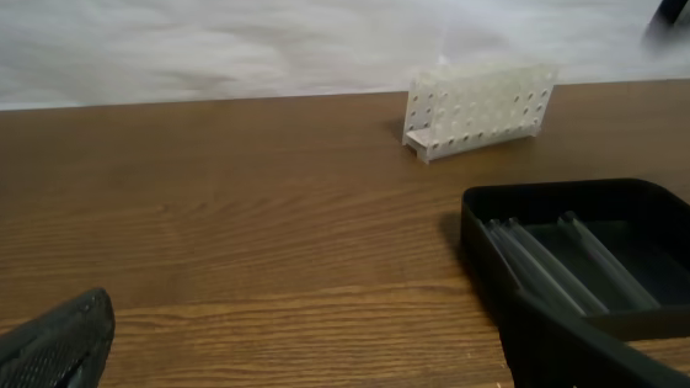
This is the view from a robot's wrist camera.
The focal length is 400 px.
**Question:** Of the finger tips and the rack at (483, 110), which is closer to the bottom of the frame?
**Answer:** The finger tips.

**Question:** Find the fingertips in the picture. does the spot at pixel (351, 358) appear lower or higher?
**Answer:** Lower.

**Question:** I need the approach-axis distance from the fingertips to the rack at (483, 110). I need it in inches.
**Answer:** 14 inches.

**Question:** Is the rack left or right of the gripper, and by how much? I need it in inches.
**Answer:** 8 inches to the right.

